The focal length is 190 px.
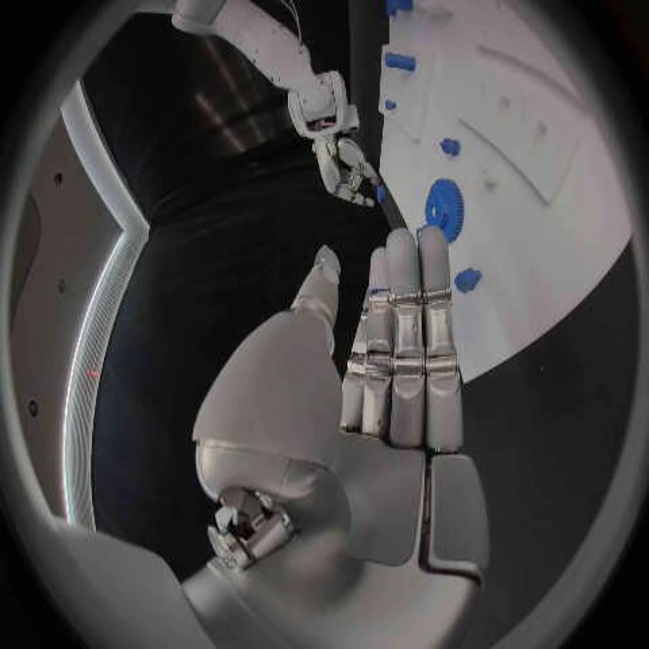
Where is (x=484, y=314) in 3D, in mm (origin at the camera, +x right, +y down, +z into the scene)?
(154, -8, 141)

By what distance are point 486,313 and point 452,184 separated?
11.1cm

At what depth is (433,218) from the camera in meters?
0.170

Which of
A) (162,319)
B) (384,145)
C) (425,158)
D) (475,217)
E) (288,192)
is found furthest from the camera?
(288,192)

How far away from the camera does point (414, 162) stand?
0.671ft

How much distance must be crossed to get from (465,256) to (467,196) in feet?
0.162

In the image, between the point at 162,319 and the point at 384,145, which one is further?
the point at 162,319

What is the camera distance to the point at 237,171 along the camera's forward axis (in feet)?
3.407

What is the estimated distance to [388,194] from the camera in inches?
12.76

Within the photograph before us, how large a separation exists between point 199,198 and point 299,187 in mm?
776

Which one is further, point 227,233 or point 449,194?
point 227,233

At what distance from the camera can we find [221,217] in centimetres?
98.2

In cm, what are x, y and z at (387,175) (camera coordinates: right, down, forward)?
(11.6, -23.5, 30.4)

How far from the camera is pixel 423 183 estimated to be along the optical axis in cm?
19.8

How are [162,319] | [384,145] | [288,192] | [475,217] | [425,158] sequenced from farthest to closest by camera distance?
[288,192] > [162,319] > [384,145] > [425,158] > [475,217]

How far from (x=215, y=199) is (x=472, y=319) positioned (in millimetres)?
1508

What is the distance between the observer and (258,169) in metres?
1.092

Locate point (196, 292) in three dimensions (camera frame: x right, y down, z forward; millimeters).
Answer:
(-659, -127, 774)

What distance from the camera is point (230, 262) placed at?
835mm

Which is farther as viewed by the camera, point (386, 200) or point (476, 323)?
point (386, 200)

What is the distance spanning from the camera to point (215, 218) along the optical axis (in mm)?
979

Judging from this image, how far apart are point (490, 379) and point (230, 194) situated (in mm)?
1497

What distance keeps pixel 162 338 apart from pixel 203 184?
923 mm
